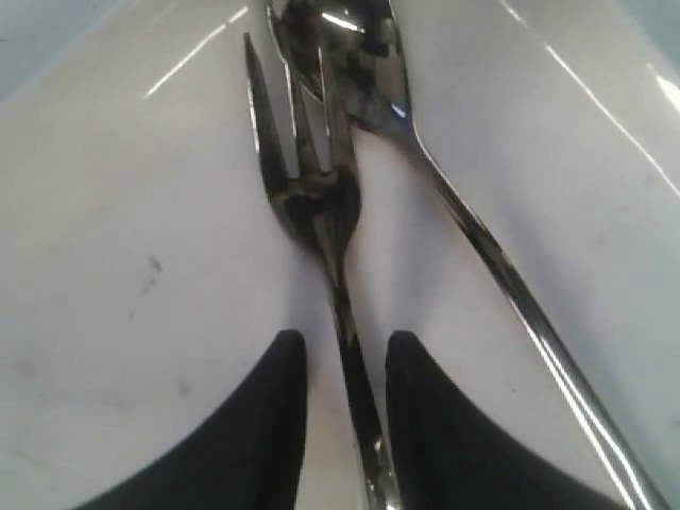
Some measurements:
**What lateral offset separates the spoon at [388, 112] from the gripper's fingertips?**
Right: 1.0 cm.

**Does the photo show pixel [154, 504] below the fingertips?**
Yes.

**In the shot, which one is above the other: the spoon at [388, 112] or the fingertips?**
The spoon at [388, 112].

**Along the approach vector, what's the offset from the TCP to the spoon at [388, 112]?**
2.3 cm.

